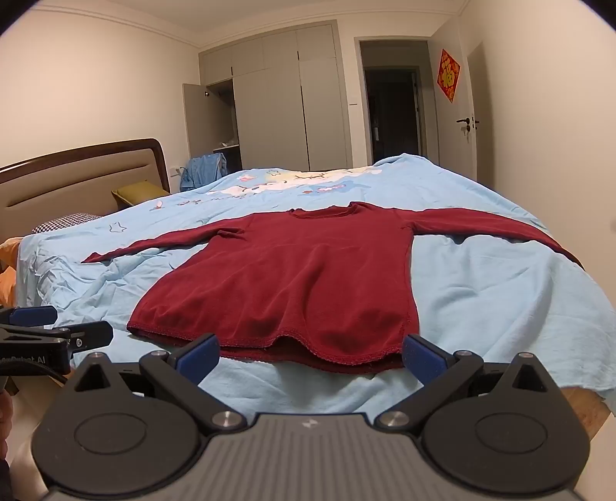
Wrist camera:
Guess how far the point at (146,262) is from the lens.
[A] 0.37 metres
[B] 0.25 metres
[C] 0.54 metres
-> C
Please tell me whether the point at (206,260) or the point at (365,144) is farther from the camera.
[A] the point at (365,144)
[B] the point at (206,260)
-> A
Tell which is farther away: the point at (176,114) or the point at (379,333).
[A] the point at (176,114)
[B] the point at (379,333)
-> A
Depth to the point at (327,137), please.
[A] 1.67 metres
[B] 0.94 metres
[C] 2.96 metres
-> C
